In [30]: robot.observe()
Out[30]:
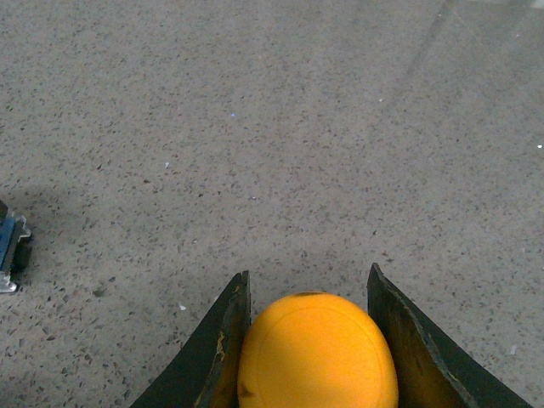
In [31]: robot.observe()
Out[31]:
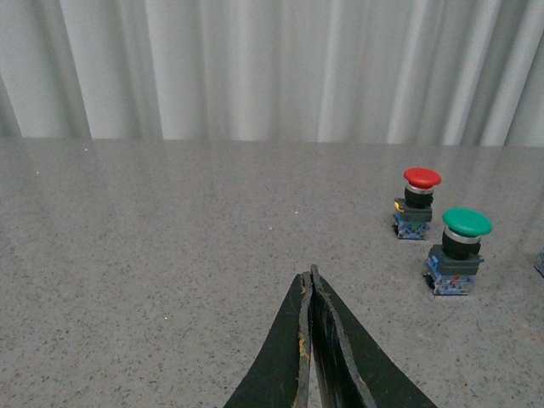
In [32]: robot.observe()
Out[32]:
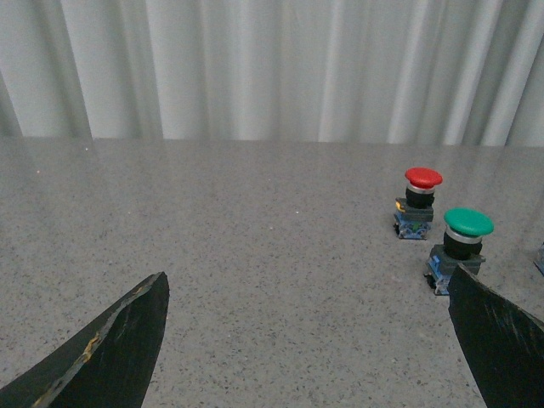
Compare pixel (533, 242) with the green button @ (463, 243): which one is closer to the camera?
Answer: the green button @ (463, 243)
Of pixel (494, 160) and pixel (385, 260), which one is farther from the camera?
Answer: pixel (494, 160)
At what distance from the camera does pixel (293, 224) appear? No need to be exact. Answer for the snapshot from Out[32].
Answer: around 41 centimeters
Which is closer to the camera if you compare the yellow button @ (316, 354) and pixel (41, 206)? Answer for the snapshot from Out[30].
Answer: the yellow button @ (316, 354)
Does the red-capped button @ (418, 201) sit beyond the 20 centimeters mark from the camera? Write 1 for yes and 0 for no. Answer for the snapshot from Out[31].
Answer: 1
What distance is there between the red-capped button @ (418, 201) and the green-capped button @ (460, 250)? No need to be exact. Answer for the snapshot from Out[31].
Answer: around 9 centimeters
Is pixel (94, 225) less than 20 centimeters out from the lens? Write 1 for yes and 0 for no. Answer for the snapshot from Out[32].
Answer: 0
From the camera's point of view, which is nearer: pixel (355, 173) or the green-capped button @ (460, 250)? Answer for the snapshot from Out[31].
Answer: the green-capped button @ (460, 250)
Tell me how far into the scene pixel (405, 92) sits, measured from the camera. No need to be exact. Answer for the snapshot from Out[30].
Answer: around 30 centimeters
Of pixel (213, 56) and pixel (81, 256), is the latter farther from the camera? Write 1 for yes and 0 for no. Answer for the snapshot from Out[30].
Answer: 0
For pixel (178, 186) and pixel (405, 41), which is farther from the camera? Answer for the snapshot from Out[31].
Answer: pixel (405, 41)
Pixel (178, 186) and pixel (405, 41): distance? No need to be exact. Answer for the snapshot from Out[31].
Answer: around 48 centimeters
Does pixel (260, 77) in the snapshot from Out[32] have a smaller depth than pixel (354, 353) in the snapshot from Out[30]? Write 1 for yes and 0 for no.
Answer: 0
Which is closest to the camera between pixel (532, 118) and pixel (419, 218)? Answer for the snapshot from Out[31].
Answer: pixel (419, 218)
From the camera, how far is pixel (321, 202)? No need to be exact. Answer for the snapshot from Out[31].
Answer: around 46 centimeters
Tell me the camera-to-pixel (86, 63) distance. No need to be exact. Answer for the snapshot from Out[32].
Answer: around 63 centimeters
